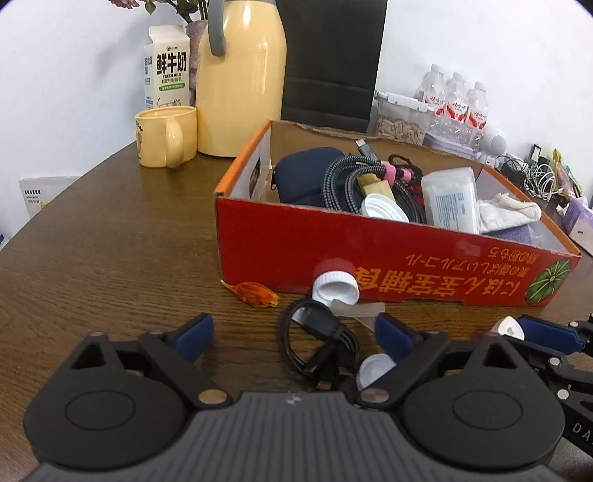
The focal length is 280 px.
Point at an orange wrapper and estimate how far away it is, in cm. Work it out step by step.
Pixel: (252, 293)
Edge pixels: (245, 303), (252, 282)
Size in the image = √((252 − 245)² + (303 − 282)²) = 22 px
Physical size ≈ 1.5 cm
Distance = focal length × physical size / size in the image = 280 × 1.5 / 22 = 19.1 cm
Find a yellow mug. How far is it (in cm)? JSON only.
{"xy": [165, 131], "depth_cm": 30.3}
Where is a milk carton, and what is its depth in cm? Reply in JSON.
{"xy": [167, 42], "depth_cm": 34.4}
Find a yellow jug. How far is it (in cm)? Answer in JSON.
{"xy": [241, 64], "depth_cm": 31.5}
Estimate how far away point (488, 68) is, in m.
0.456
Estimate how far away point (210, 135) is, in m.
0.377
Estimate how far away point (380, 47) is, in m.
0.389
